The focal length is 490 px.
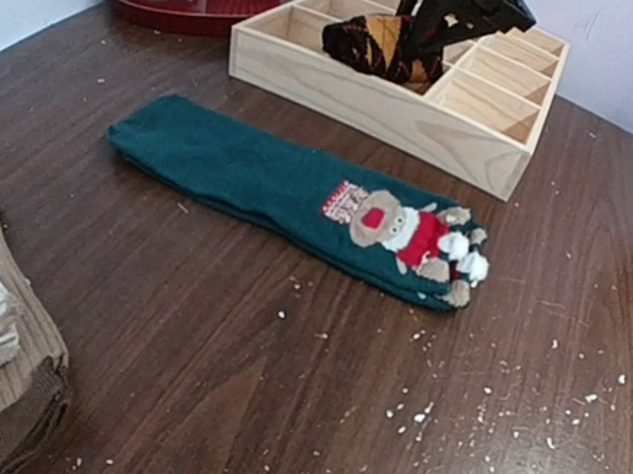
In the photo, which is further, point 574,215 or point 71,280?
point 574,215

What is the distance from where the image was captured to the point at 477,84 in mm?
400

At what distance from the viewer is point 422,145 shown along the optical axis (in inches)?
14.60

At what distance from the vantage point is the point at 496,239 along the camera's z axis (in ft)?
1.072

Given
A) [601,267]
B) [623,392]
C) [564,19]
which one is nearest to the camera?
[623,392]

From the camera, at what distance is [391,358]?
0.250 m

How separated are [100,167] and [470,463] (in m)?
0.300

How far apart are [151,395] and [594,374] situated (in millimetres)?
254

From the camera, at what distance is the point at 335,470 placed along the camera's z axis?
0.672ft

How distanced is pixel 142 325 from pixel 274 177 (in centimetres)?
12.8

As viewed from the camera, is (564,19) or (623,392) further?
(564,19)

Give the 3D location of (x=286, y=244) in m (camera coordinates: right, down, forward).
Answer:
(-0.018, 0.004, 0.297)

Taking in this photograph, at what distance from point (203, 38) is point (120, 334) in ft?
1.159

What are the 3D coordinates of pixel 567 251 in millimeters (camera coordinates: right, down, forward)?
(187, 9, 331)

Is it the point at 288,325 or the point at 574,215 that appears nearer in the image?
the point at 288,325

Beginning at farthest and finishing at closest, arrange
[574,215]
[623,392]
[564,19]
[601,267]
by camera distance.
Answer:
[564,19]
[574,215]
[601,267]
[623,392]

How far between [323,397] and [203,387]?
0.059m

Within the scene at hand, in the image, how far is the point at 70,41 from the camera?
1.483 feet

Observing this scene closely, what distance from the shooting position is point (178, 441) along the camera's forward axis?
205 mm

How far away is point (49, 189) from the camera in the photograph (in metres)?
0.303

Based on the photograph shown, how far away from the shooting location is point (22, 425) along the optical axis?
0.181 m

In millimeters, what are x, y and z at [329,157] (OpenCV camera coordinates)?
(9, -56, 344)

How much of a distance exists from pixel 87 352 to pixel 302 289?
0.404 feet
